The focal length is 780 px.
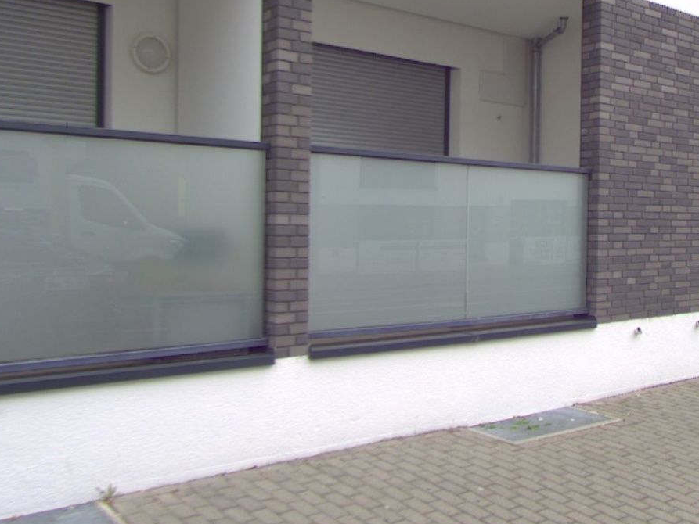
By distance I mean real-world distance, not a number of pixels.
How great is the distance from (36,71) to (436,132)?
352 centimetres

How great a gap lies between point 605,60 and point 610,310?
200 cm

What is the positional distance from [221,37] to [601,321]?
3608 millimetres

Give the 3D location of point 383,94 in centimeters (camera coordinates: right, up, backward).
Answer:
(33, 151, -726)

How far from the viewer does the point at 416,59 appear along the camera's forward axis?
7.44 m

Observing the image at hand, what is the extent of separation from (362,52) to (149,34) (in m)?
1.98

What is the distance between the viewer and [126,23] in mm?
5930

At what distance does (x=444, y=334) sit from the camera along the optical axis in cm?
525

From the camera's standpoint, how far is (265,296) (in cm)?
481

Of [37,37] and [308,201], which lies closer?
[308,201]

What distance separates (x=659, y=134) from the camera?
21.3 feet

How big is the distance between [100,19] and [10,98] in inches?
32.9

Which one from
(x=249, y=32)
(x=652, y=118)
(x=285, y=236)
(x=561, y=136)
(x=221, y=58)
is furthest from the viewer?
(x=561, y=136)

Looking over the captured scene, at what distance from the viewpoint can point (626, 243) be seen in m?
6.31

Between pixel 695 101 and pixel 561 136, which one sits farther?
pixel 561 136

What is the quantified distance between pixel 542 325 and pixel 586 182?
1.27m

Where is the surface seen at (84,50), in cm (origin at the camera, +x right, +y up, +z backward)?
(-188, 148, -591)

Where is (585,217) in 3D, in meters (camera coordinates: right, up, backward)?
(1.94, 0.35, -6.16)

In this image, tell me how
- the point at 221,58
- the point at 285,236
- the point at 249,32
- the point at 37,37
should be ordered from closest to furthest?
1. the point at 285,236
2. the point at 249,32
3. the point at 221,58
4. the point at 37,37

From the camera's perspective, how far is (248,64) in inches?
197

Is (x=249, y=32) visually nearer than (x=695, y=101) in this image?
Yes

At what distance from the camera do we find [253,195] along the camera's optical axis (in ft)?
15.5

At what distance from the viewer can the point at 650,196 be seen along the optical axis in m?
6.44
